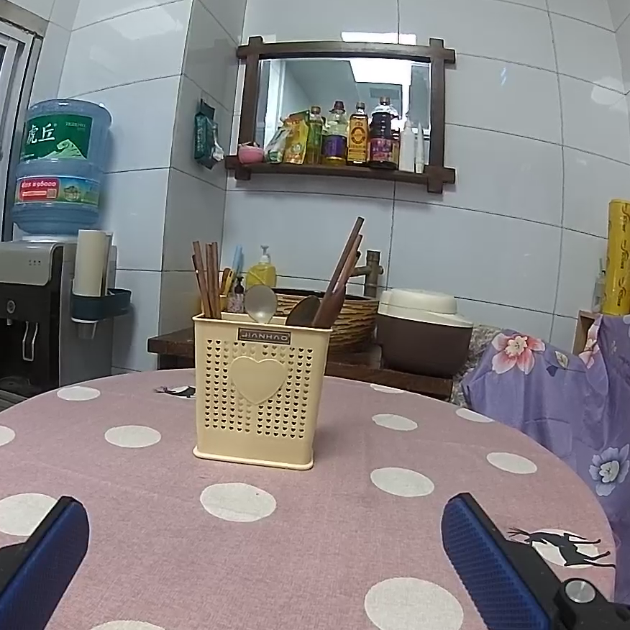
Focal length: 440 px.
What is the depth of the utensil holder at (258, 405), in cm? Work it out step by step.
Real size ≈ 13.1 cm
Opposite edges: (196, 382), (319, 398)
Apparent size = √((319 - 196)² + (398 - 382)²) = 124 px
Depth = focal length · real size / apparent size = 440 · 13.1 / 124 = 46.5 cm
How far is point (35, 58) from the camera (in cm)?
104.4
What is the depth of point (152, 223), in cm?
118.8
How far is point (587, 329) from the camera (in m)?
1.163
